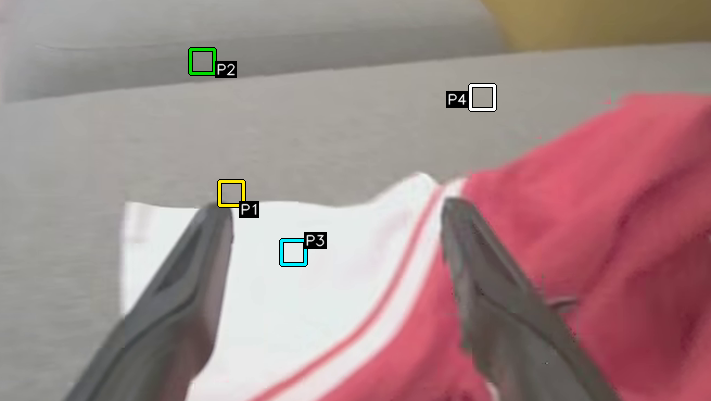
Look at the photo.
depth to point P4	0.365 metres
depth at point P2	0.503 metres
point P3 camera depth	0.219 metres
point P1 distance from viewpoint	0.257 metres
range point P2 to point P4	0.281 metres
